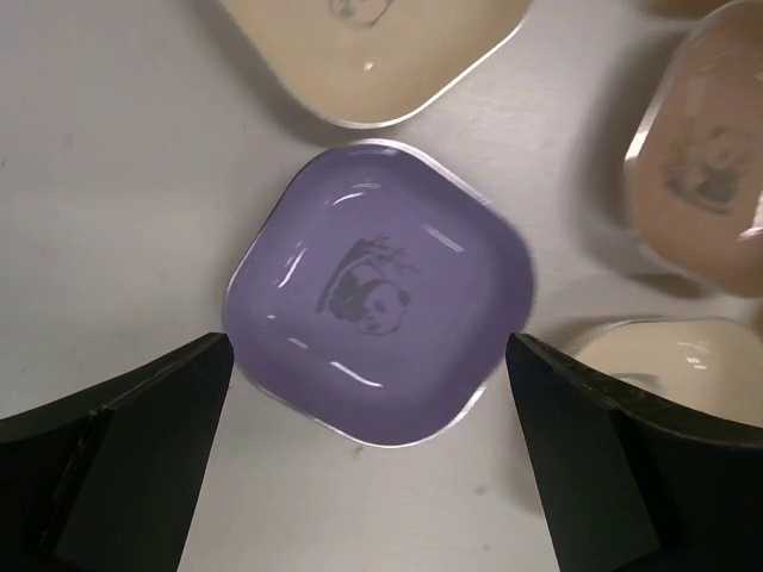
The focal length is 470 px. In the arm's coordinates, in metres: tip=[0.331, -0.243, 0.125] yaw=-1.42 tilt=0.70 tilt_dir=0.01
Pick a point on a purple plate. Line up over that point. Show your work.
Purple plate: pixel (379, 292)
Going straight down, the gripper lands at: (350, 281)
Gap right in the picture ~ 0.016 m
Gap up in the picture ~ -0.007 m
Picture right, in the arm's axes = (cos(yaw), sin(yaw)) = (cos(-1.42), sin(-1.42)) = (0.150, -0.989)
Picture up, in the arm's axes = (-sin(yaw), cos(yaw)) = (0.989, 0.150)
Move = gap right * picture right + gap up * picture up = 0.016 * (0.150, -0.989) + (-0.007) * (0.989, 0.150) = (-0.005, -0.017) m
Goal = tip + move = (0.331, -0.243) + (-0.005, -0.017) = (0.326, -0.260) m
Distance to move = sqrt((-0.005)**2 + (-0.017)**2) = 0.018 m
Lined up to begin with (within 0.02 m)? 0.018 < 0.02, so yes
